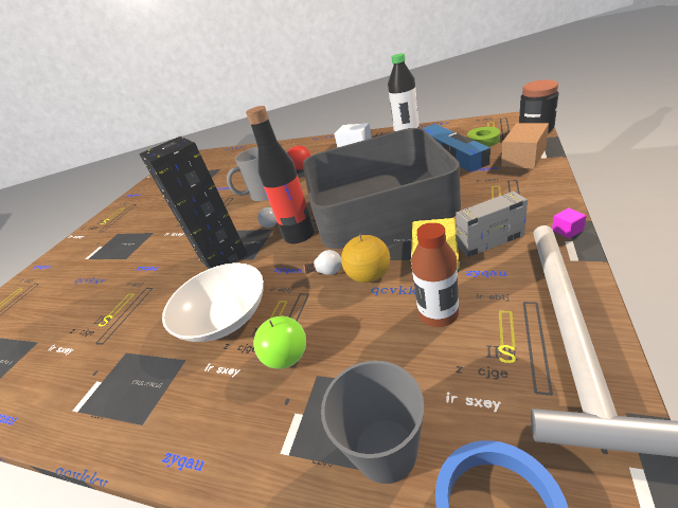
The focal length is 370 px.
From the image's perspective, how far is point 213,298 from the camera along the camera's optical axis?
1.937ft

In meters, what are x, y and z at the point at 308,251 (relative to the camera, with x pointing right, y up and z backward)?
(-0.052, 0.005, -0.646)

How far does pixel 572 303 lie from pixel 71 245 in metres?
1.006

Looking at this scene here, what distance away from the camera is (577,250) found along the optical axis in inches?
19.98

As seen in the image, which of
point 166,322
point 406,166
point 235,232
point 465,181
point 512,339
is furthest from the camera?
point 406,166

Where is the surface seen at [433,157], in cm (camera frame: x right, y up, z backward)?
(18.0, 18.4, -71.0)

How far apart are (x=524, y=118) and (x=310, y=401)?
716 mm

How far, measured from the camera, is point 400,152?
78.8cm

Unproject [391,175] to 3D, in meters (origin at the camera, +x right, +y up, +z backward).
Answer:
(0.111, 0.167, -0.792)

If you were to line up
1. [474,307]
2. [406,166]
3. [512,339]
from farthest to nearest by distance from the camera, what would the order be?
[406,166], [474,307], [512,339]

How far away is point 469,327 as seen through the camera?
17.64 inches

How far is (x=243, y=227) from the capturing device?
2.510ft

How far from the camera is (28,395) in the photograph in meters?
0.524

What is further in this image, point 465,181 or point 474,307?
point 465,181

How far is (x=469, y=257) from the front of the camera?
0.543m

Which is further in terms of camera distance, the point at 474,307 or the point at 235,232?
the point at 235,232

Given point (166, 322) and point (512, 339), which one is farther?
point (166, 322)

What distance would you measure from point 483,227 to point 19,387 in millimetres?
700

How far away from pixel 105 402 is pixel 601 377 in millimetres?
565

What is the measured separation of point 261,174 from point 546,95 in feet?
1.911

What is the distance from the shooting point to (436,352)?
431 mm

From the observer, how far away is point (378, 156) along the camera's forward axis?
78.5 centimetres

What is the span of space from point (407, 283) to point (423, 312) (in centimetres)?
8.0
